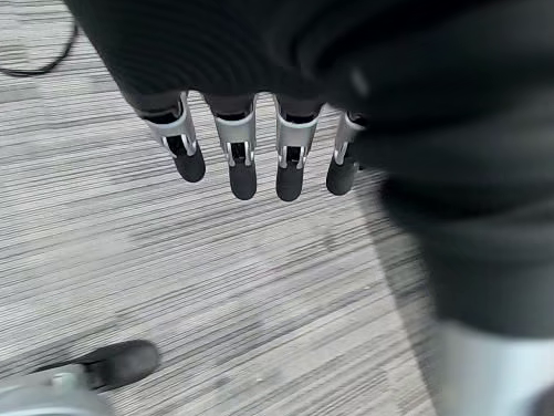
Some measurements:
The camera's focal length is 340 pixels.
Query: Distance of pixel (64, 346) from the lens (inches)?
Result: Roughly 20.4 in
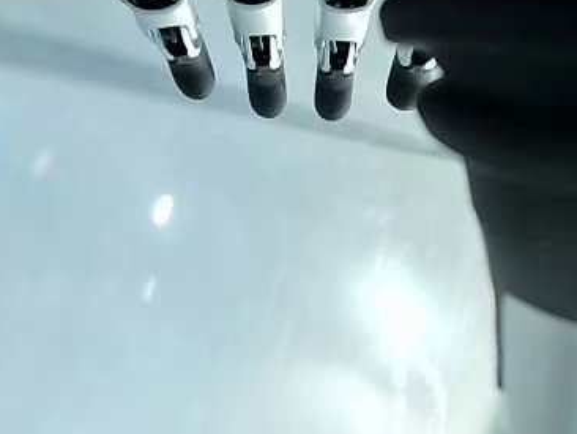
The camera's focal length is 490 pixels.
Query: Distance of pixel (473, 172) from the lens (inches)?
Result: Roughly 2.9 in
